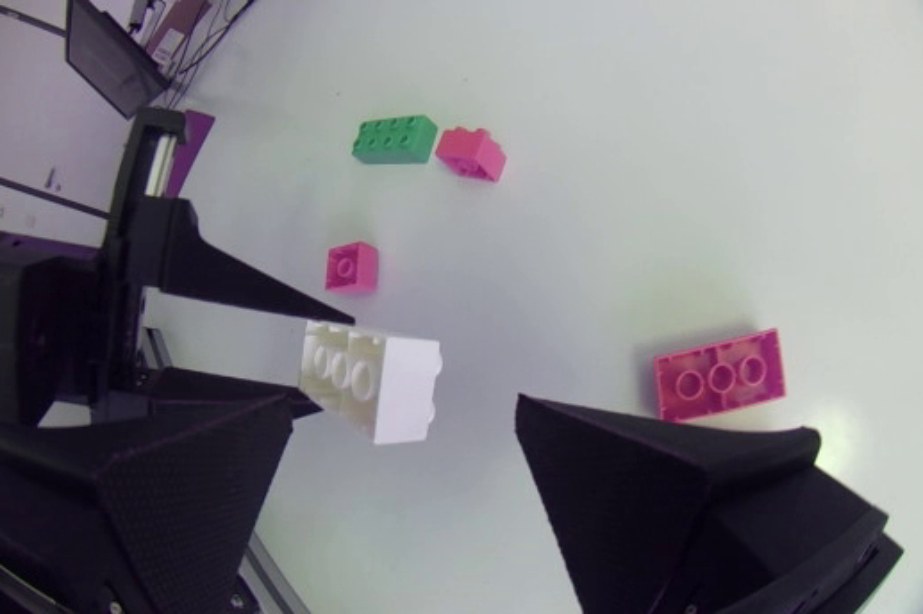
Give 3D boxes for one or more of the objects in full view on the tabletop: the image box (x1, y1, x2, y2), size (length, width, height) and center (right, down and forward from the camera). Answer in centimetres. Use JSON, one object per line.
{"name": "pink toy brick", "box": [436, 127, 505, 182], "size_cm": [3.1, 2.3, 3.1], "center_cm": [0.9, -9.3, 24.2]}
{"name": "pink toy brick", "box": [325, 241, 378, 293], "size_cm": [3.5, 3.4, 2.3], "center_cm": [-7.3, -2.5, 27.7]}

